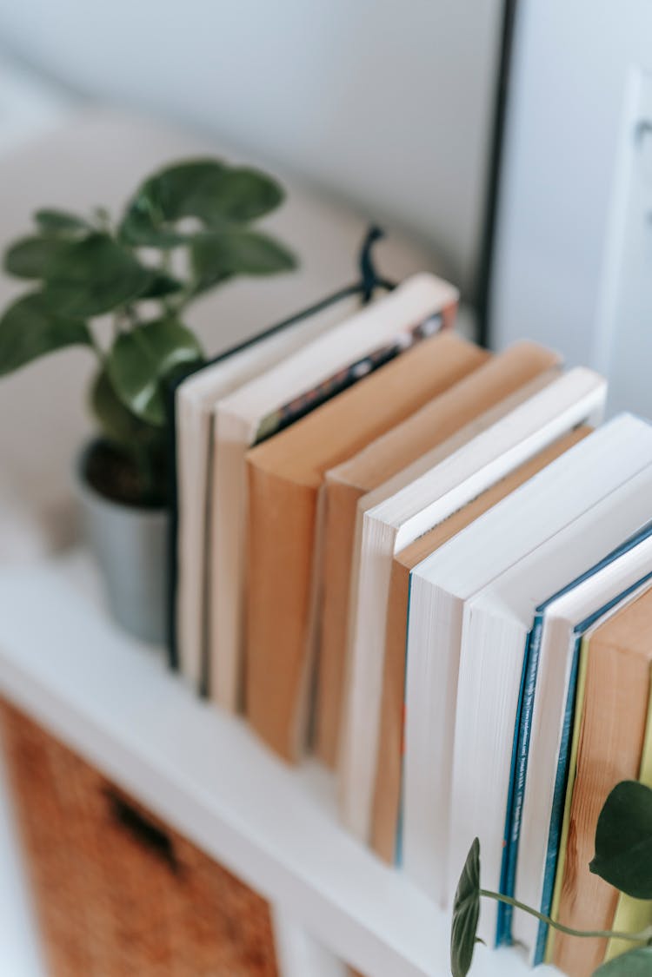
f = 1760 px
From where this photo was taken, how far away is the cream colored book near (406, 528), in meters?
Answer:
The range from the camera to the cream colored book near (406, 528) is 0.723 m.
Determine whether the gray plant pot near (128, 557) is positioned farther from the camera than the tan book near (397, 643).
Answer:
Yes.
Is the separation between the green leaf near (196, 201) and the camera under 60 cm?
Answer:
No.
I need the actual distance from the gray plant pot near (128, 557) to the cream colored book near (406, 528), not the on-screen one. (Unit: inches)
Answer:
Between the gray plant pot near (128, 557) and the cream colored book near (406, 528), the distance is 8.8 in.
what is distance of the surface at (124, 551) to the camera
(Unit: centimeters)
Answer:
The estimated depth of the surface at (124, 551) from the camera is 90.0 cm.
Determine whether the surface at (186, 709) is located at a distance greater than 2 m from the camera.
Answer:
No.
